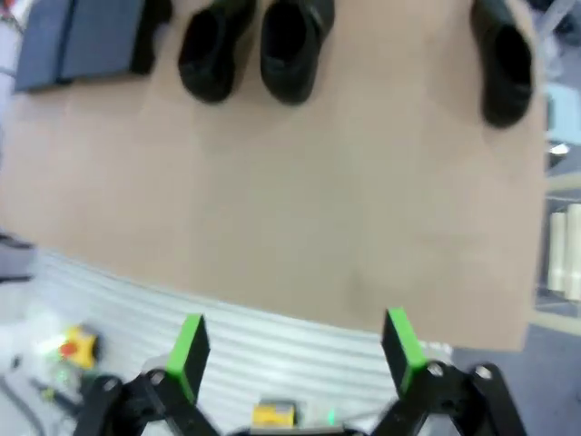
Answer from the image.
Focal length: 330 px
Input: distance from camera to pixel (110,77)?
Output: About 54.3cm.
Input: Estimate depth: pixel (407,51).
Output: About 43.1cm.
Input: Estimate how far from the lens pixel (537,302) is.
Output: About 106.5cm.
Input: In three-dimensional space, how far apart are pixel (407,51) and pixel (342,317)?
Output: About 40.3cm.
Input: pixel (309,407) or pixel (430,370) nearer to camera
Output: Pixel (430,370).
